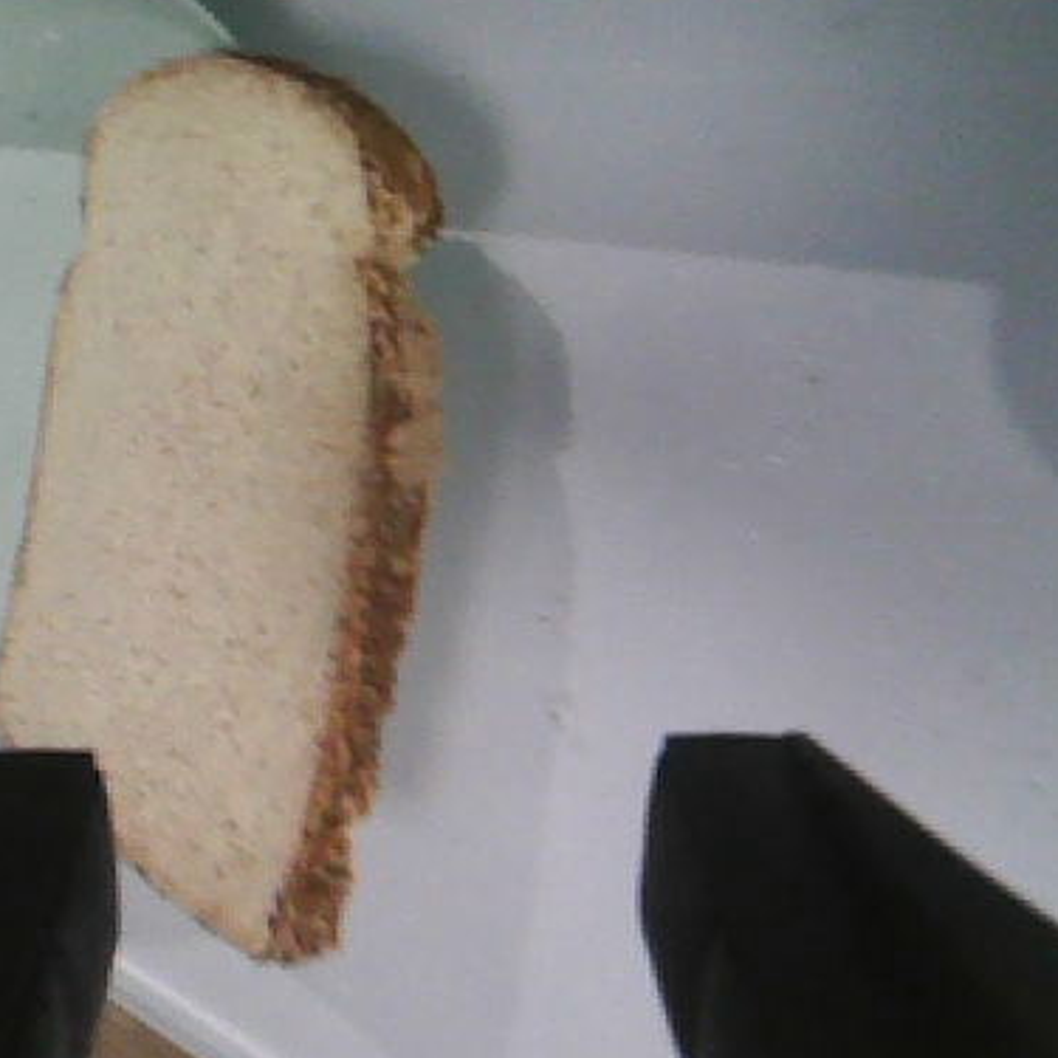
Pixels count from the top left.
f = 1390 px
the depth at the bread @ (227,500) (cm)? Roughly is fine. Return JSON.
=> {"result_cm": 23}
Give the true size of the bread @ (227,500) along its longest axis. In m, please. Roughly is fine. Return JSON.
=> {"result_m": 0.14}
